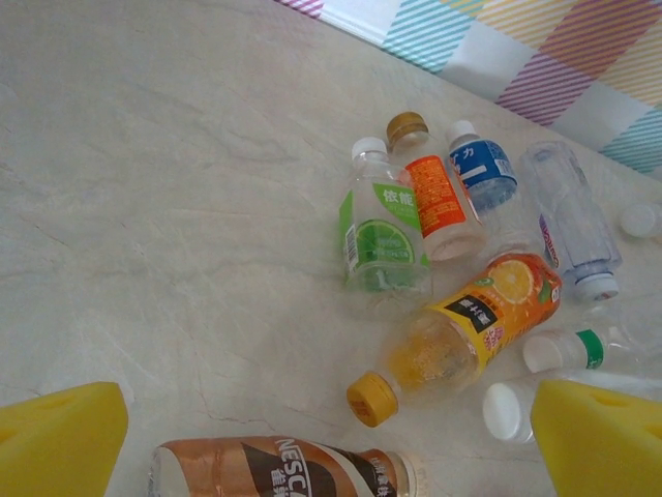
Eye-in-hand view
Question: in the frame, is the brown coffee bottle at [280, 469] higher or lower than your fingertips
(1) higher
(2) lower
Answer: 2

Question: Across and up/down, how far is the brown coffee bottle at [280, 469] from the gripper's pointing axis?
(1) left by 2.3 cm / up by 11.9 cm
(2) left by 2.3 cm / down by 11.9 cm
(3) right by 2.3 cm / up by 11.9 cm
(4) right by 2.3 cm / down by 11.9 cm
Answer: 2

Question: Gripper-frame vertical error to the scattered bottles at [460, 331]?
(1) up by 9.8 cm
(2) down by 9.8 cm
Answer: 2

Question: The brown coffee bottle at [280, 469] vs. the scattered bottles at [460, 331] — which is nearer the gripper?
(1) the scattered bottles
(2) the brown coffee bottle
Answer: 2

